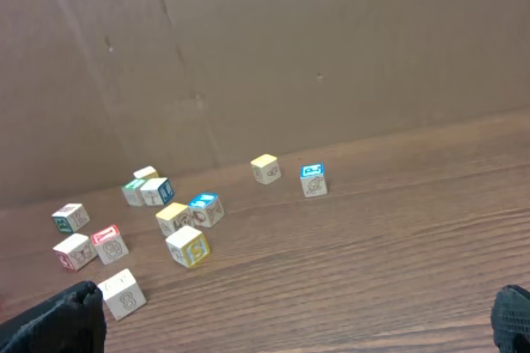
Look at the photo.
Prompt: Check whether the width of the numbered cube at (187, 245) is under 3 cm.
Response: nope

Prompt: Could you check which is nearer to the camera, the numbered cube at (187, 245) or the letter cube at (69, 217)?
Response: the numbered cube

